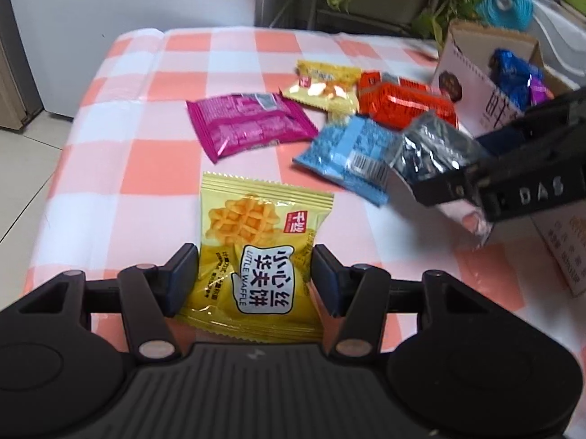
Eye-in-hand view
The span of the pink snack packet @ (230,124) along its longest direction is 3.6 in.
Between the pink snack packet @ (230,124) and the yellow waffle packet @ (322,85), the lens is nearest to the pink snack packet.
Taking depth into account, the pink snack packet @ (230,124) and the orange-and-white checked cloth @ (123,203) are 3.9 in apart.
